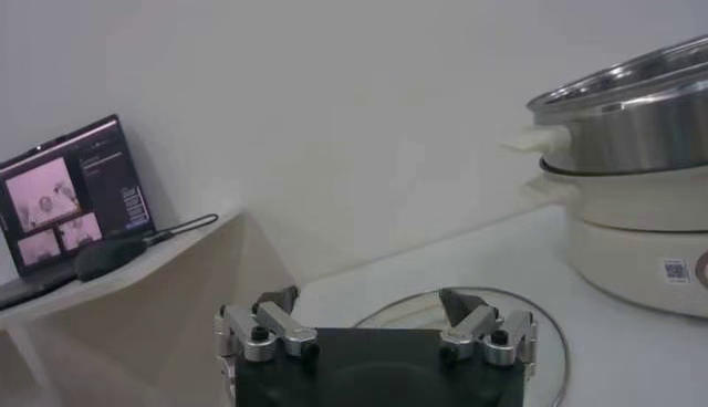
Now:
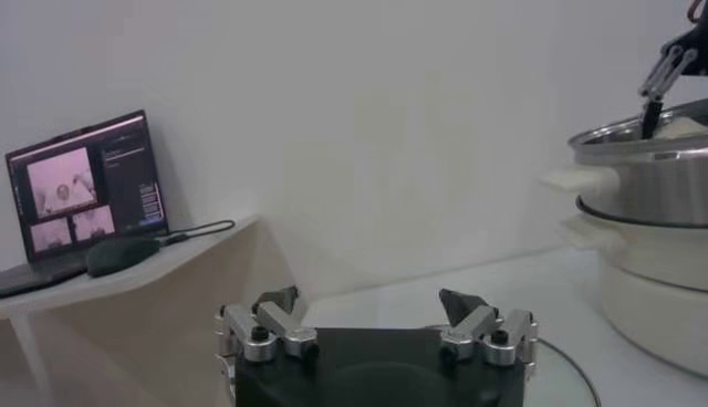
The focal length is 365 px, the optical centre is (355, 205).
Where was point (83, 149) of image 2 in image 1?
[60, 159]
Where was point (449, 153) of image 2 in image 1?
[422, 127]
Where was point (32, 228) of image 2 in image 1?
[19, 243]
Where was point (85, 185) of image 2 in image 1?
[67, 194]
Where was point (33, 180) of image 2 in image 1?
[14, 195]
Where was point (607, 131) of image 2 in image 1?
[565, 91]
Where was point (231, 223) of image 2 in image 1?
[215, 217]
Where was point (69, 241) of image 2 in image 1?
[58, 252]
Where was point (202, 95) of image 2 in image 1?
[173, 94]
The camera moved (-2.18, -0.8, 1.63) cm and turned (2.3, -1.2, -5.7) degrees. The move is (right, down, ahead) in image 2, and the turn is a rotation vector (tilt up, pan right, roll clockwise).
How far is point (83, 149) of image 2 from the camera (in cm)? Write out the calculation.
In image 1: (60, 159)
Lens distortion: small
Corrected for the turn = (60, 159) rotated by (-2.3, 1.2, 5.7) degrees = (79, 146)
Parallax in x = 79 - 83 = -4 px, too small to triangulate
Depth ≈ 75.3 cm
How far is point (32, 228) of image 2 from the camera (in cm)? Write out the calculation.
In image 1: (19, 243)
Lens distortion: small
Corrected for the turn = (19, 243) rotated by (-2.3, 1.2, 5.7) degrees = (29, 224)
Parallax in y = 224 - 228 = -4 px, too small to triangulate
Depth ≈ 78.5 cm
